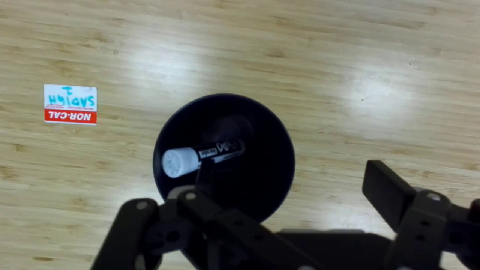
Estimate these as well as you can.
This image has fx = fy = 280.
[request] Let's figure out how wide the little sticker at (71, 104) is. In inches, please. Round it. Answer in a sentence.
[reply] The physical width of the little sticker at (71, 104) comes out to 2in.
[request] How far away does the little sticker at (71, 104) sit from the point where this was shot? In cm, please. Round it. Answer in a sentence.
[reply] The distance from the camera to the little sticker at (71, 104) is 27cm.
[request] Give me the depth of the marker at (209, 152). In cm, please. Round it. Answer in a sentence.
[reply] The marker at (209, 152) lies at roughly 20cm from the camera.
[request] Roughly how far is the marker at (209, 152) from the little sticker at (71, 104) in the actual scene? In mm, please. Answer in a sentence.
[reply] A straight line from the marker at (209, 152) to the little sticker at (71, 104) would be 168mm long.
